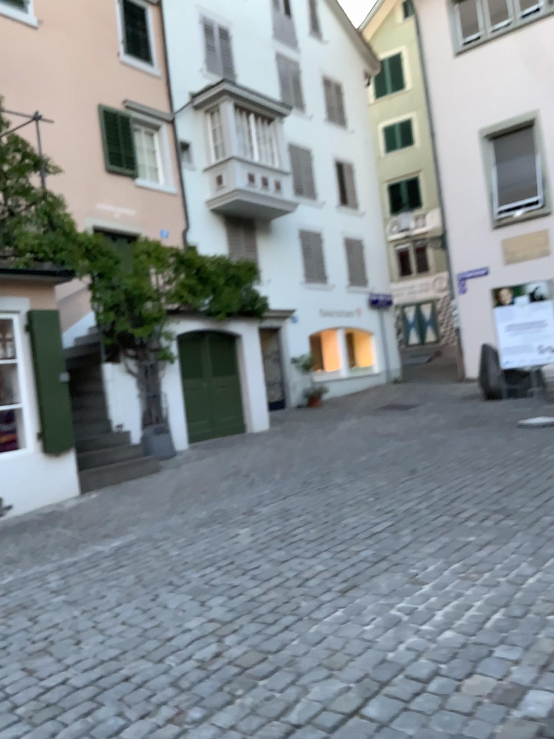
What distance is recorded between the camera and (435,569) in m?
3.77

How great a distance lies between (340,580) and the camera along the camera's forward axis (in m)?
3.74

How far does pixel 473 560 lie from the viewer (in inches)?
151

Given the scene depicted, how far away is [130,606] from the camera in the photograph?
3738mm

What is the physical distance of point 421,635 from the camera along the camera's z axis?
2932 mm

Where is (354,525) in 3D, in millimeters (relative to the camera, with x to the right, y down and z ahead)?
(622, 1288, 4879)

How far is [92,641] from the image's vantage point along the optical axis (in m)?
3.32

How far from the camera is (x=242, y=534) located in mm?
4938

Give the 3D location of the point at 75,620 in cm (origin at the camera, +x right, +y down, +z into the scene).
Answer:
(-118, 152, 364)

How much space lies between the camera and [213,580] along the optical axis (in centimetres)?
398

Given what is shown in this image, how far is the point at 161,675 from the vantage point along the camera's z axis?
9.30 feet

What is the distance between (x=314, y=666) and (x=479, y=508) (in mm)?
2541

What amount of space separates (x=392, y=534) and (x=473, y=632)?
1652 millimetres

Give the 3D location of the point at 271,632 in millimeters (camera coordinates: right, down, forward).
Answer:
(-23, 1368, 3139)
